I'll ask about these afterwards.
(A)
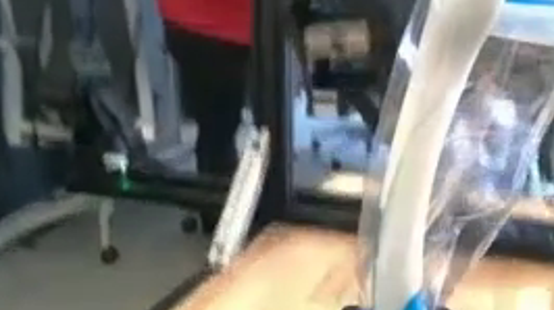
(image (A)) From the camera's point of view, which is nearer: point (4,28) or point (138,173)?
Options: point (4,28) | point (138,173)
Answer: point (138,173)
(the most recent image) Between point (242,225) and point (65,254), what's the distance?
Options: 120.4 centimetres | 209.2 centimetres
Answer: 209.2 centimetres
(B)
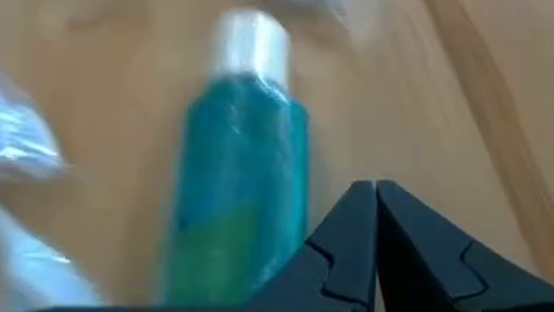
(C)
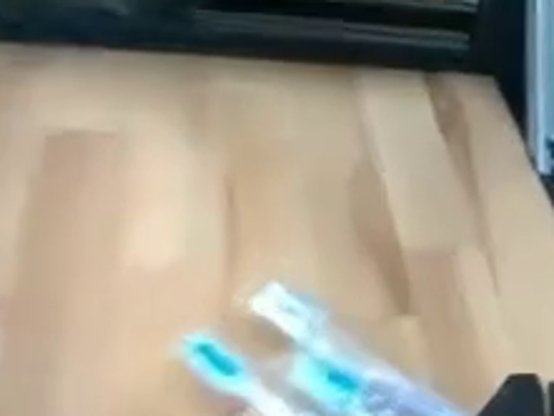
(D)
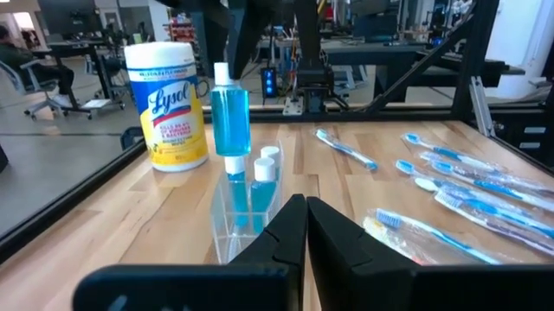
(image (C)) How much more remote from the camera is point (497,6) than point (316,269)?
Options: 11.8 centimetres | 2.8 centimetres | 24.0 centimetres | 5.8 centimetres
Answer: 11.8 centimetres
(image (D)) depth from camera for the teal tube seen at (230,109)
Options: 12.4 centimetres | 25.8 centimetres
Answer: 25.8 centimetres
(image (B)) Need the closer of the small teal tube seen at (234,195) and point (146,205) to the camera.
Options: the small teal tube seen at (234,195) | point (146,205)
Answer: the small teal tube seen at (234,195)
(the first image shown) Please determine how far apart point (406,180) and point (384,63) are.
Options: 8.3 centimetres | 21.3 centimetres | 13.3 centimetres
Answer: 21.3 centimetres
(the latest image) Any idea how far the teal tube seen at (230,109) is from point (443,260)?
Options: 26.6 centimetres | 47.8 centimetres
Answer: 26.6 centimetres
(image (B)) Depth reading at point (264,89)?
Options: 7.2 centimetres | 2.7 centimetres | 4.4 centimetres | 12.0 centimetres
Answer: 12.0 centimetres
